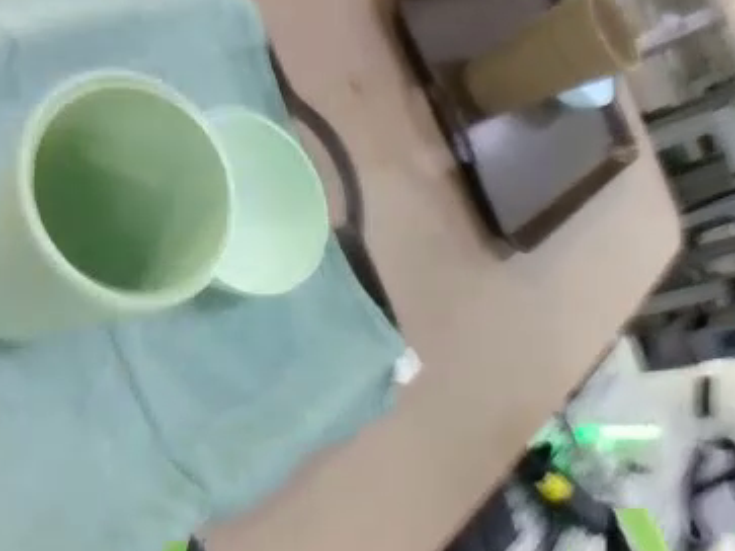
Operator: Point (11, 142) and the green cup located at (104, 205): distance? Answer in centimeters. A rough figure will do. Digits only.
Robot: 10
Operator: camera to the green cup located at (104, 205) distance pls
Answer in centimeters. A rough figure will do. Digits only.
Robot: 34
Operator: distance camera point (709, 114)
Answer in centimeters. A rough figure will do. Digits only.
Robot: 217
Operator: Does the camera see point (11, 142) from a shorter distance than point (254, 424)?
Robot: yes
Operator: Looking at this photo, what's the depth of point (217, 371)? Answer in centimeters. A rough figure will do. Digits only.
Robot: 44
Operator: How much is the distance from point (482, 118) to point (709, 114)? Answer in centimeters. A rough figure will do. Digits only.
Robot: 179
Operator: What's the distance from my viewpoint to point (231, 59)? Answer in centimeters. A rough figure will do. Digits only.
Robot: 50
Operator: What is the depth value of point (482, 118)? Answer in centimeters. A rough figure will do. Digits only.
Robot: 72
